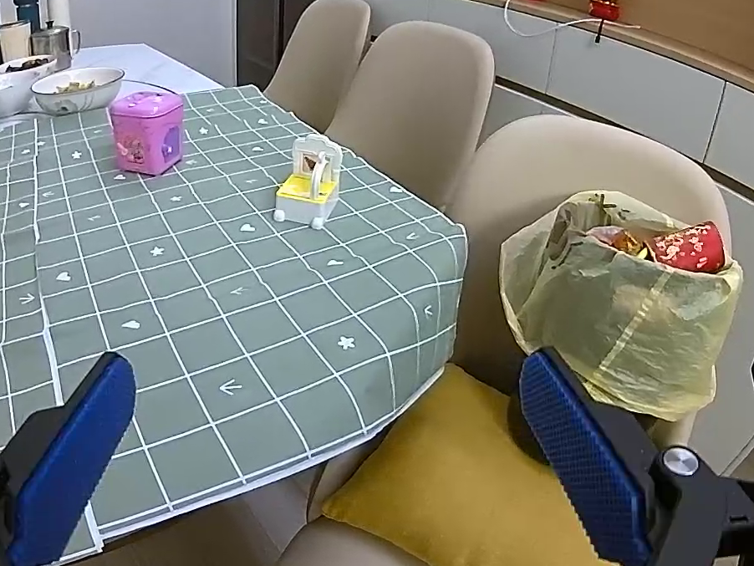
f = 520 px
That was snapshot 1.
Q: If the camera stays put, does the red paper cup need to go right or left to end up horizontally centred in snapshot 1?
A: Left.
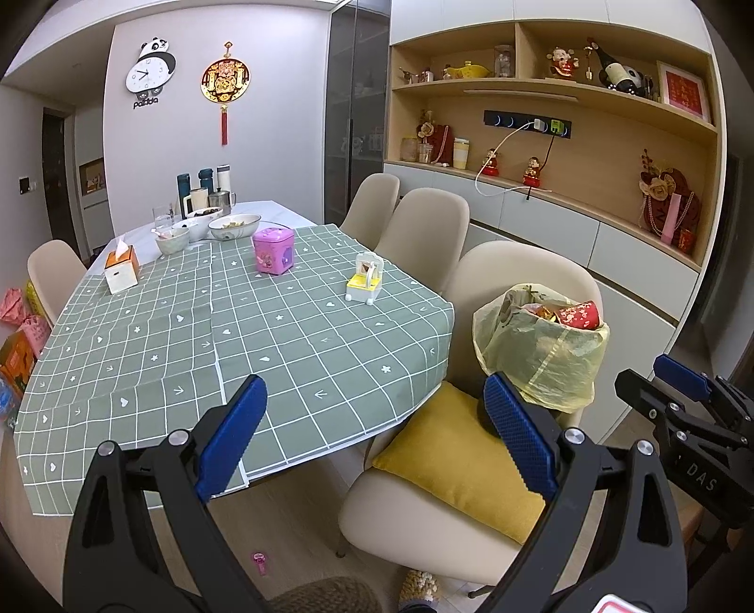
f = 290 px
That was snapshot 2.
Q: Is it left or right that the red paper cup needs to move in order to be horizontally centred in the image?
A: Left.
